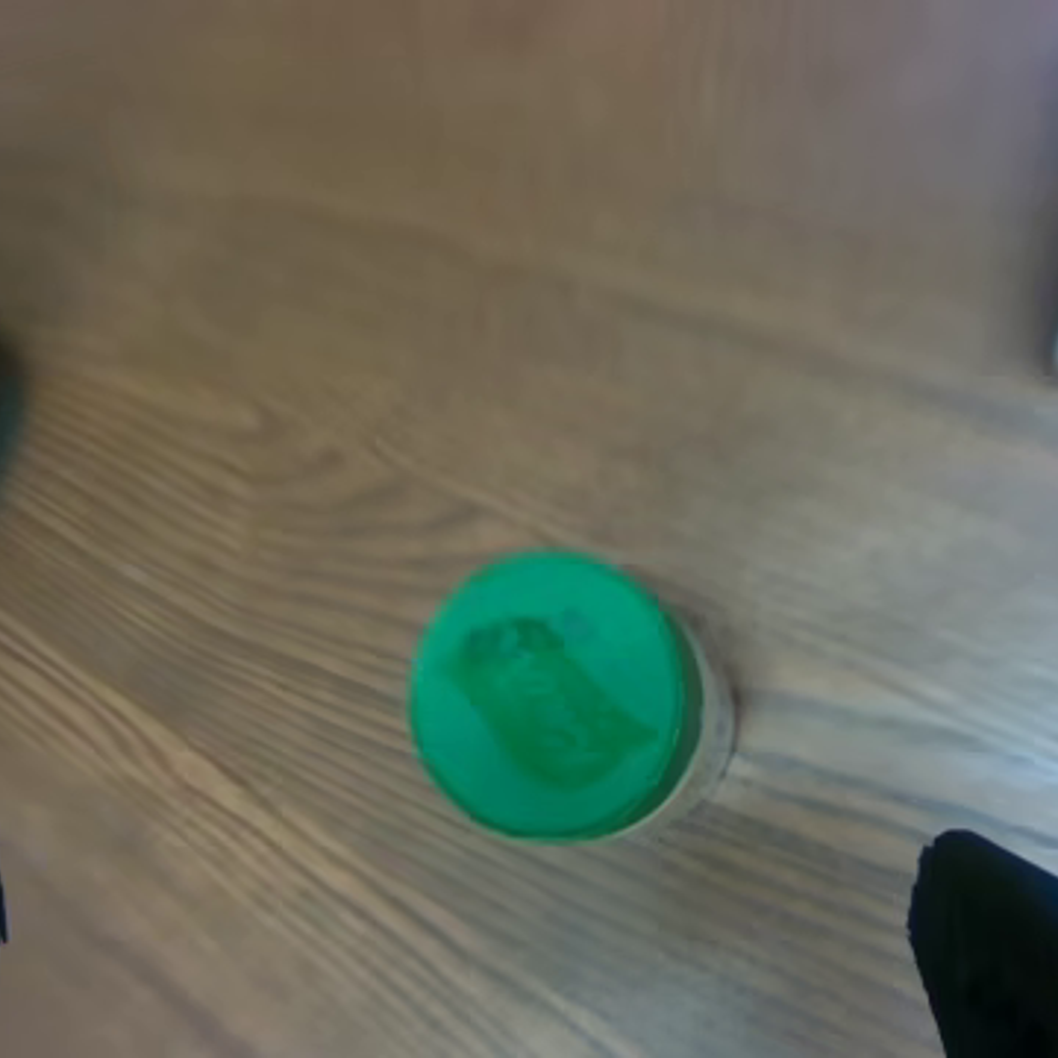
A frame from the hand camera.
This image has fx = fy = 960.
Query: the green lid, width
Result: 6.5 centimetres.
